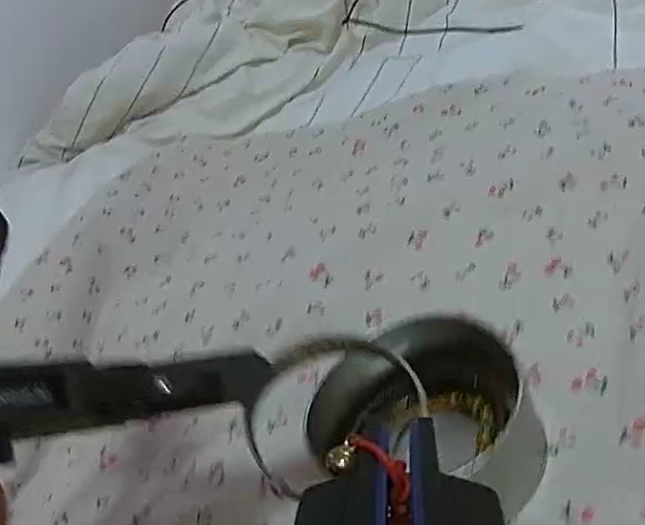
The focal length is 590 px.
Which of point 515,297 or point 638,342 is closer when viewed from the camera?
point 638,342

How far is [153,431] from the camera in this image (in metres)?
0.379

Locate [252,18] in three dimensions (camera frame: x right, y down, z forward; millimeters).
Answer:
(-110, -357, 811)

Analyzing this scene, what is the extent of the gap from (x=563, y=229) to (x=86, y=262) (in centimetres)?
42.7

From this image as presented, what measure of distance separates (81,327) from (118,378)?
366 mm

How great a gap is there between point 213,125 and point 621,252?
579 mm

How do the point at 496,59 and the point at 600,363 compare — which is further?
the point at 496,59

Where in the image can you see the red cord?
[397, 485]

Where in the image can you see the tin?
(493, 418)

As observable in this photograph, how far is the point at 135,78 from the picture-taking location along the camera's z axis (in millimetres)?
743

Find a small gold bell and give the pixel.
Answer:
[342,461]

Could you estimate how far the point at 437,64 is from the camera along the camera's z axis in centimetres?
60.1

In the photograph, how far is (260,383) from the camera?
21.0 cm

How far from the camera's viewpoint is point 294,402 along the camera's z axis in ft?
1.085

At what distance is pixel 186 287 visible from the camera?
1.546 feet

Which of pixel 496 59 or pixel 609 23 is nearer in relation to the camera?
pixel 609 23

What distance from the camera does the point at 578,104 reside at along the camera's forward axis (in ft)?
1.401

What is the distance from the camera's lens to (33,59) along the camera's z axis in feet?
2.603

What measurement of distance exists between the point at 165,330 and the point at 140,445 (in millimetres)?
99

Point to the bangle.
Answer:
(292, 408)

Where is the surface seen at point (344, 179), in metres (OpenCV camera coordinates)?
(0.019, -0.075, 0.529)
